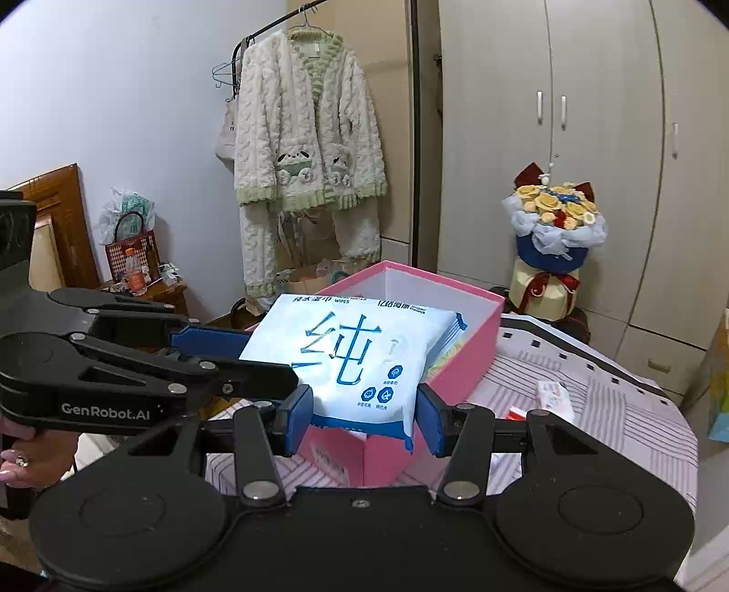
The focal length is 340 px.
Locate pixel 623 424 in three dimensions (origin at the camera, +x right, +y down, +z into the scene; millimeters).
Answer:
(364, 150, 348)

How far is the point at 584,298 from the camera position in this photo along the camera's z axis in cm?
90.7

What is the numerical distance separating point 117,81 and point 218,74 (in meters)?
0.47

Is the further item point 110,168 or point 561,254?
point 110,168

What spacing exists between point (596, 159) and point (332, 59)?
91.0 centimetres

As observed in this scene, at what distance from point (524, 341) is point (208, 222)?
4.846ft

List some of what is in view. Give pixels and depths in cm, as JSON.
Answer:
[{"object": "box", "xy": [460, 354], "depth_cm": 33.4}, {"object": "pack", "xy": [356, 359], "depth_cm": 16.8}]

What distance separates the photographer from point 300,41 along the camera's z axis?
84.4 cm

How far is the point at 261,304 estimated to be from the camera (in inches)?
58.81

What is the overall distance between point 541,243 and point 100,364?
79.6cm

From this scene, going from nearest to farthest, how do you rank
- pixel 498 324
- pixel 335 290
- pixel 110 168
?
pixel 498 324 < pixel 335 290 < pixel 110 168

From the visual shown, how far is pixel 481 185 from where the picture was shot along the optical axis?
0.97 m

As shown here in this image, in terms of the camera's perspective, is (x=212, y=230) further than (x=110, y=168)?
Yes

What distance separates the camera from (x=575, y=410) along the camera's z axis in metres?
0.38

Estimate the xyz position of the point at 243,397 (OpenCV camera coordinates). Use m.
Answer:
(-0.052, 0.036, 0.142)

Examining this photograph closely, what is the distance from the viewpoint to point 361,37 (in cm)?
103.1

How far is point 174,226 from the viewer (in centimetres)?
135.5

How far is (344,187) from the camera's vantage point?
3.802ft
